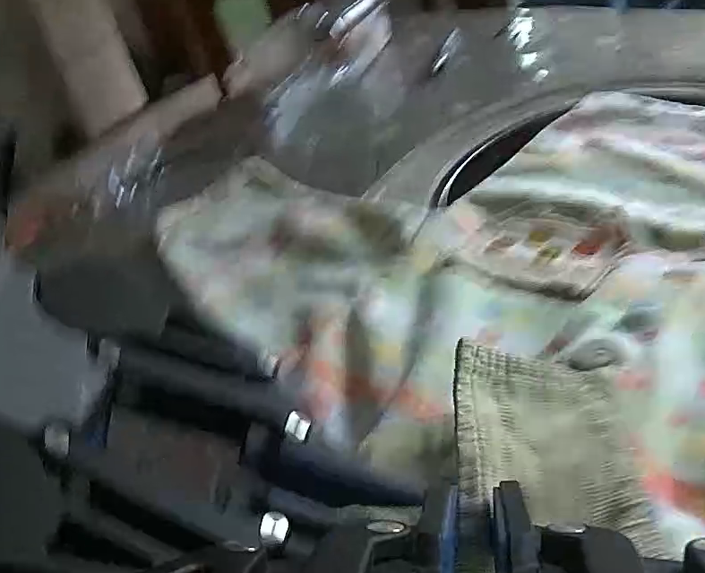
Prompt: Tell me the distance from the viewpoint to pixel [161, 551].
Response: The depth is 5.8 in.

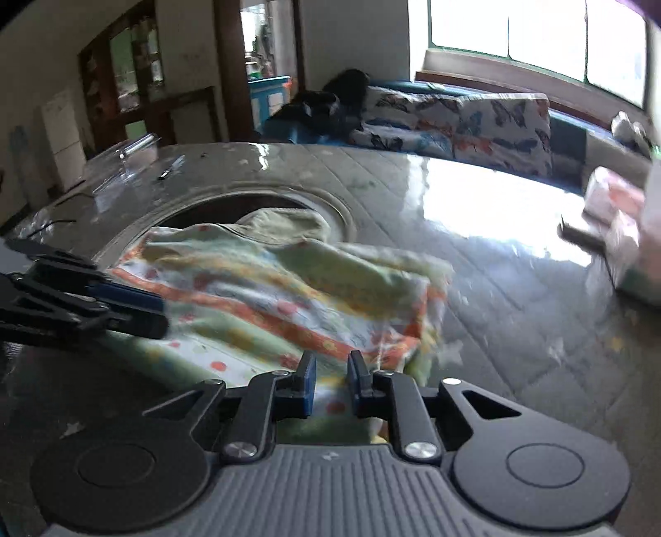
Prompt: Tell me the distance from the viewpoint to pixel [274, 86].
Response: The depth is 115.0 in.

